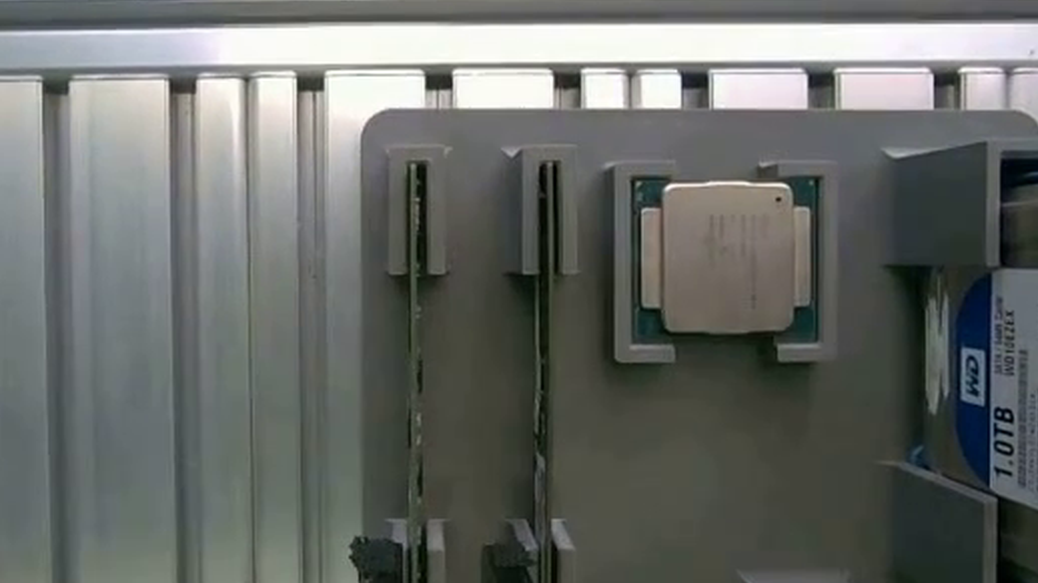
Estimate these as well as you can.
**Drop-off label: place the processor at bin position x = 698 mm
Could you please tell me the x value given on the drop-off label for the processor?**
The drop-off label gives an x value of 698 mm.

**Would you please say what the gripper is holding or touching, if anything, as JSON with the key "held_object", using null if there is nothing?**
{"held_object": null}

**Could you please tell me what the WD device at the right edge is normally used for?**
Storing computer data

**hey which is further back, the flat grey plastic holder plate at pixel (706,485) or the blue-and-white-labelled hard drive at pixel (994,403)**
The flat grey plastic holder plate.

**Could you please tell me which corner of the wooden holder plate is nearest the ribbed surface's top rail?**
The holder plate is not wooden; it appears to be grey plastic.

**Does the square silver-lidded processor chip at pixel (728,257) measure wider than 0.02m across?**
Yes.

